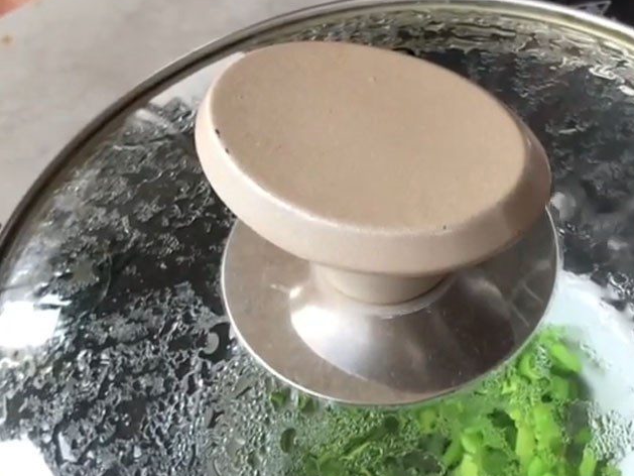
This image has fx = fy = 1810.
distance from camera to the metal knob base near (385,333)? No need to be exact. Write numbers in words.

thirty-eight centimetres

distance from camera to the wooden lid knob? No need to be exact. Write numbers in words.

thirty-four centimetres

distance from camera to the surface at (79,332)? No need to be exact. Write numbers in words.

forty centimetres

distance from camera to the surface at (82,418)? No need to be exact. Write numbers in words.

thirty-nine centimetres

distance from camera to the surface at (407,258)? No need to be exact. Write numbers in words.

thirty-three centimetres

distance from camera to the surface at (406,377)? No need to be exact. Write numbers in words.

thirty-eight centimetres

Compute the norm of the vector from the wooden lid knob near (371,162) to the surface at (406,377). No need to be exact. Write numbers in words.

six centimetres

